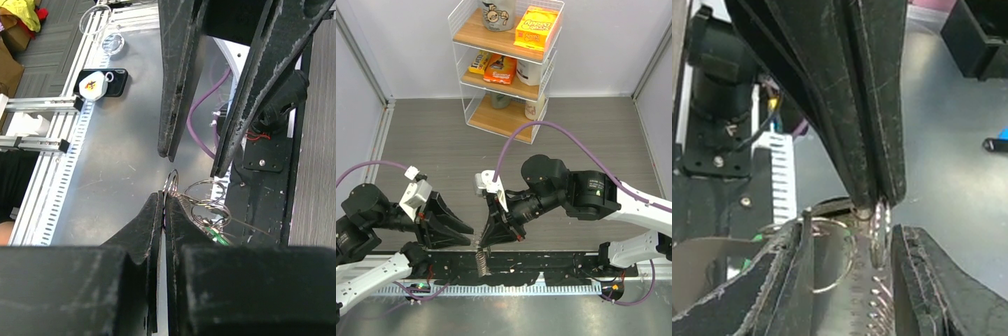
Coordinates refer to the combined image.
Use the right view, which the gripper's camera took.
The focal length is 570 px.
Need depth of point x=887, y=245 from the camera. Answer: 0.172 meters.
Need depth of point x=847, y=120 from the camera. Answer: 0.154 meters.
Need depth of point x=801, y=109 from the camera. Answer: 0.182 meters.
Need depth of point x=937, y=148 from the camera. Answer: 0.726 meters.
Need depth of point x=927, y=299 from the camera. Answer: 0.091 meters.
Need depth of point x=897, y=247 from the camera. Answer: 0.135 meters.
